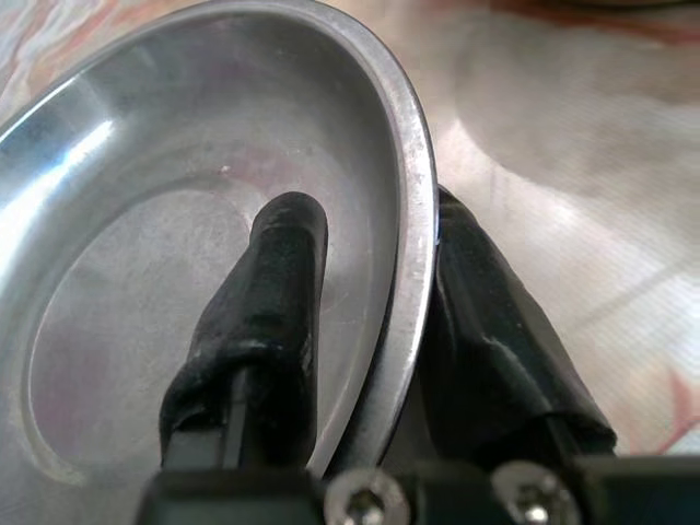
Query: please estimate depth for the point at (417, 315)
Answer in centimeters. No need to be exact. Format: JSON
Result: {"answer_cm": 6}
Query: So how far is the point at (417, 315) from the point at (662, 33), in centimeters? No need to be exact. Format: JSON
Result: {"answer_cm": 11}
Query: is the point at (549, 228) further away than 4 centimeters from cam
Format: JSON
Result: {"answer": true}
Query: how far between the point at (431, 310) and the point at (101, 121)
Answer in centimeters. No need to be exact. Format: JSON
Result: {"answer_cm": 16}
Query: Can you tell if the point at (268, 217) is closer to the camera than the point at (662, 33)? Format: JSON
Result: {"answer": true}
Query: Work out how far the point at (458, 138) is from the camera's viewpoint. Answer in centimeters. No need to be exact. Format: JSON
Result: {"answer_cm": 12}
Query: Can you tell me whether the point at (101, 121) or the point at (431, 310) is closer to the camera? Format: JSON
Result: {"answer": "point at (431, 310)"}
